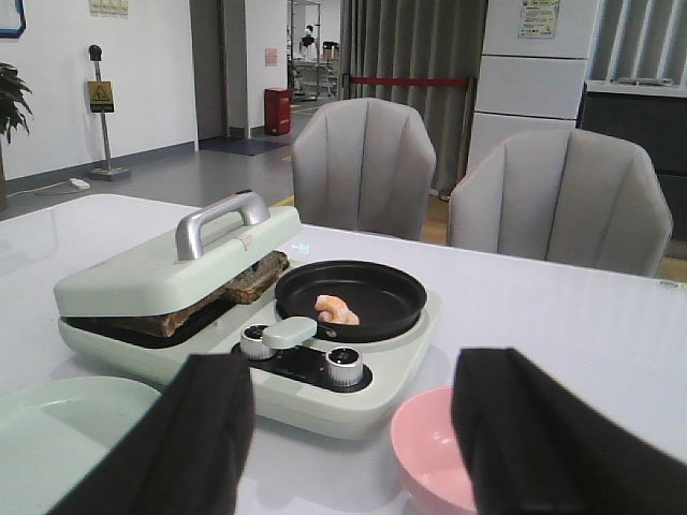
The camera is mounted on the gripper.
In this image, the depth of the spot at pixel 450,234 is roughly 1297 mm.
Seen from the camera, the spot at pixel 344,403 lies at a depth of 418 mm.
Given the spot at pixel 320,268 and the spot at pixel 165,216, the farther one from the lens is the spot at pixel 165,216.
Going straight from the spot at pixel 450,234 to the spot at pixel 344,403 covers 931 mm.
The depth of the spot at pixel 131,408 is 482 mm.
The distance separating the spot at pixel 165,216 and the spot at pixel 320,268 is roughly 526 mm.
